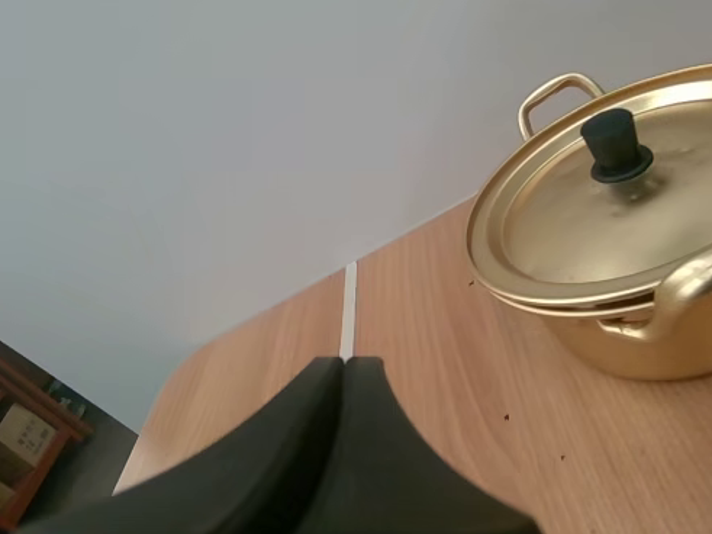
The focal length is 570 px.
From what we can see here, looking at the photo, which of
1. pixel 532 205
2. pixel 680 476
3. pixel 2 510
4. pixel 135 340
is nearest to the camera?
pixel 680 476

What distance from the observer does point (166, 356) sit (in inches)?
23.41

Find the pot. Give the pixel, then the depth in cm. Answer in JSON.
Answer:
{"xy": [688, 270], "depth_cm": 16.2}

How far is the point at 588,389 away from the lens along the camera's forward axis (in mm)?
266

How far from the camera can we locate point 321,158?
46.5cm

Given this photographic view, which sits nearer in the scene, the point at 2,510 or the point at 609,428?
the point at 609,428

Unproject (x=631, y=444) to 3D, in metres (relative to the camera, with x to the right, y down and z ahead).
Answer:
(0.117, 0.076, 0.232)

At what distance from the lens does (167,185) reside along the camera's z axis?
18.98 inches

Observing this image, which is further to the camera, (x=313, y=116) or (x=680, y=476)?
(x=313, y=116)

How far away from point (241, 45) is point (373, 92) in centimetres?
10.2

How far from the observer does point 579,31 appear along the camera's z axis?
39.9 centimetres

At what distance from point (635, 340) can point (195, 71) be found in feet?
1.180

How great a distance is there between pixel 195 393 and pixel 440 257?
9.72 inches

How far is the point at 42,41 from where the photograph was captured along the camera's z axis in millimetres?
416

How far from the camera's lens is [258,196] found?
0.487m

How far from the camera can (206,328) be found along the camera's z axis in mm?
573

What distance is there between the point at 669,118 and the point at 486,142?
196mm

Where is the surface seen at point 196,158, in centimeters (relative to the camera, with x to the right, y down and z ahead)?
(-12.9, -8.8, 46.8)
